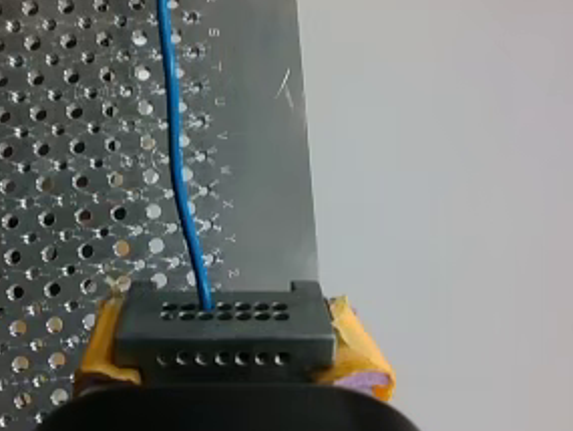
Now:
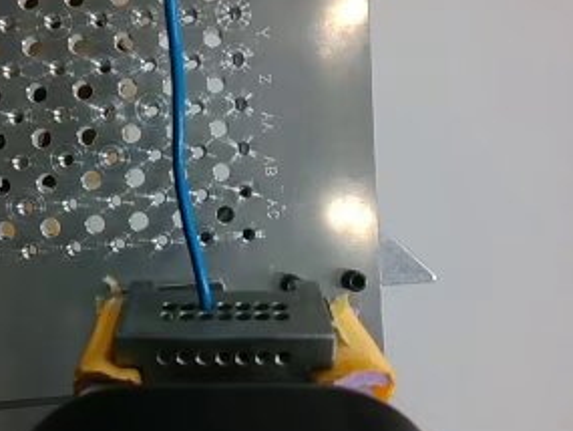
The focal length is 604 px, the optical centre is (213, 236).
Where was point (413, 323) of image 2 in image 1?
out of view
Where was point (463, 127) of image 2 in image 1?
[398, 302]
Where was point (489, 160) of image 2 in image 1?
[422, 327]
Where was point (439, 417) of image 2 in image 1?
out of view
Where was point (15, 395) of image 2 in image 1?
out of view
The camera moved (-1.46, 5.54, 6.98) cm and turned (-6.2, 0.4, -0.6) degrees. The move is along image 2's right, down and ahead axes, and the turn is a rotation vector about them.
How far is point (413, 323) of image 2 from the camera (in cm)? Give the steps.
Match in image 1: out of view, so can't triangulate
Estimated depth: about 31.7 cm
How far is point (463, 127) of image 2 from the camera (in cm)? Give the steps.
Match in image 1: (398, 302)
Lens distortion: small
Corrected for the turn = (398, 302) rotated by (6.2, -0.4, 0.6) degrees = (392, 238)
Shift in y = 238 - 127 = 111 px
Pixels from centre = 238 - 236 = 2 px
Depth = (focal length * move down - pixels from centre * move ahead) / shift = (604 * 5.54 - 2 * 6.98) / 111 = (3346.16 - 13.96) / 111 = 3332.2 / 111 = 30.0 cm
